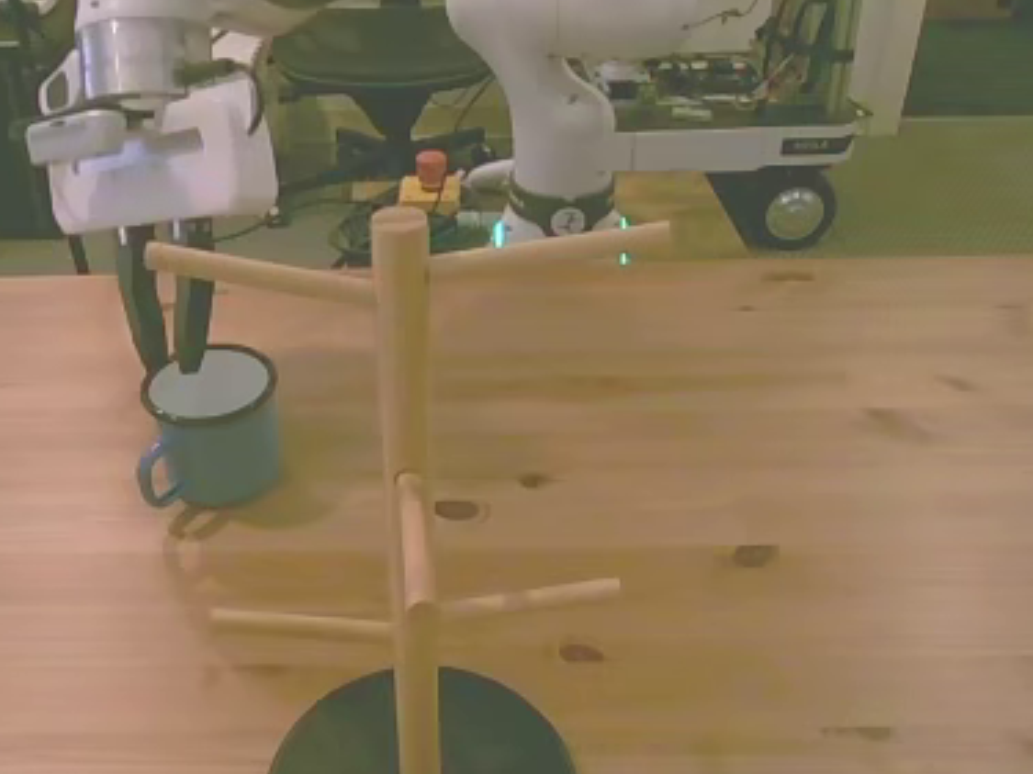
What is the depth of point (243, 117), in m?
0.65
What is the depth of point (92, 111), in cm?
71.7
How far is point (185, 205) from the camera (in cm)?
67.3
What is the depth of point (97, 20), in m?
0.67
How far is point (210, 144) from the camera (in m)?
0.65
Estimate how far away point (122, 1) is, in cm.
66.6
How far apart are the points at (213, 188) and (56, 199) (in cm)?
16.7
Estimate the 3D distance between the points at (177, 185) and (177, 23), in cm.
10.2
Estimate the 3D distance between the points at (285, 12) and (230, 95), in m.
0.08
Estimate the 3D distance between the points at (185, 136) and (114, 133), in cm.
7.0
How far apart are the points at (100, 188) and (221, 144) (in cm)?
12.7
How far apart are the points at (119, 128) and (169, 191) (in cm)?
6.5
